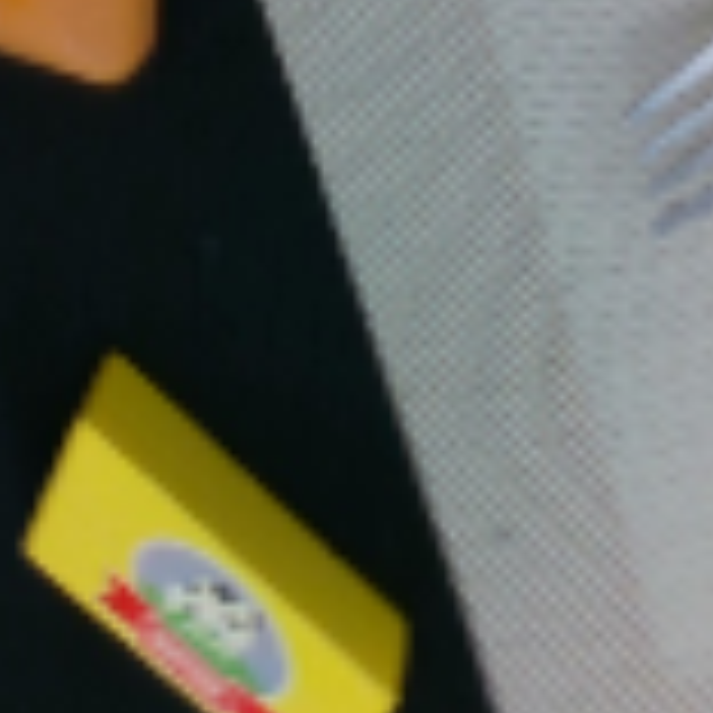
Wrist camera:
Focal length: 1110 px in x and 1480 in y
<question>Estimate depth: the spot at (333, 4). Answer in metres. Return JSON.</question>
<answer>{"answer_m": 0.220}</answer>
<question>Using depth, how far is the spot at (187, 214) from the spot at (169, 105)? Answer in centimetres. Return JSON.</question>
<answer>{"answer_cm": 2.1}</answer>
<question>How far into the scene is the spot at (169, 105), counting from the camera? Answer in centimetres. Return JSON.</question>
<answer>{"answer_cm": 22.6}</answer>
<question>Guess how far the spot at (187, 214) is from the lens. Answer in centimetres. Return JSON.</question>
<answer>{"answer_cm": 24.0}</answer>
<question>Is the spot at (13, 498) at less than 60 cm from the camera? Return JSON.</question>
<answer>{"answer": true}</answer>
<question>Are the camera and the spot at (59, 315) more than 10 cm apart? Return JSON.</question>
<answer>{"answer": true}</answer>
